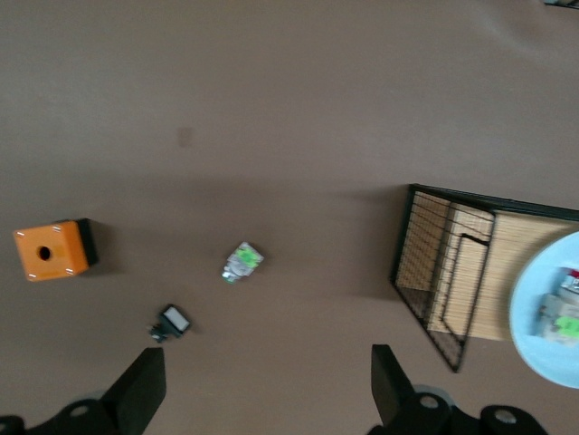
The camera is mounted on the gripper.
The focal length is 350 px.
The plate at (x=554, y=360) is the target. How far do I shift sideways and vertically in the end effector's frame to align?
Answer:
right 324mm and down 126mm
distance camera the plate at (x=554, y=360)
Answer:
418mm
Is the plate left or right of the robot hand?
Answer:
right
